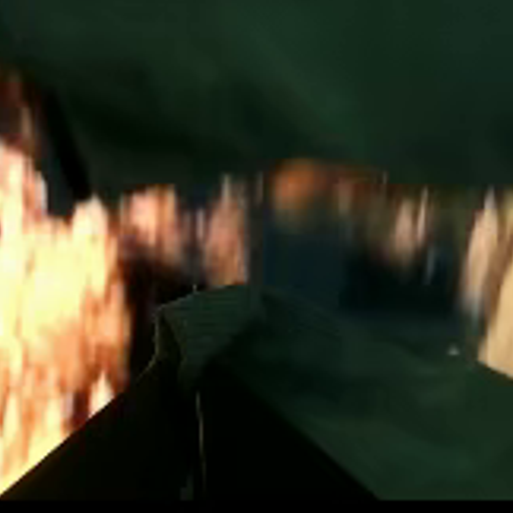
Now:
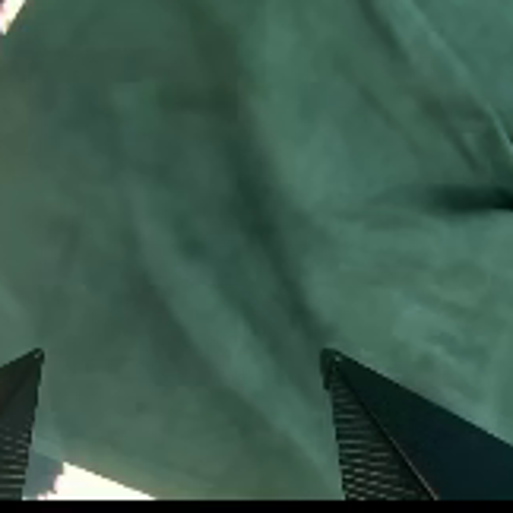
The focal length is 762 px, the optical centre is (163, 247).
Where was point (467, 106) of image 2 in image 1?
out of view
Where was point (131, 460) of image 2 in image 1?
out of view
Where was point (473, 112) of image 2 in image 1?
out of view
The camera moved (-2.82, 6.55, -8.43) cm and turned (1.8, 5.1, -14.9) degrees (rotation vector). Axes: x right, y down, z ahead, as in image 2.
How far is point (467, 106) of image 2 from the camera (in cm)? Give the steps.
Match in image 1: out of view, so can't triangulate
Estimated depth ≈ 33.4 cm
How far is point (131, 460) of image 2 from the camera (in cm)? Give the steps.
Match in image 1: out of view, so can't triangulate
Estimated depth ≈ 29.2 cm
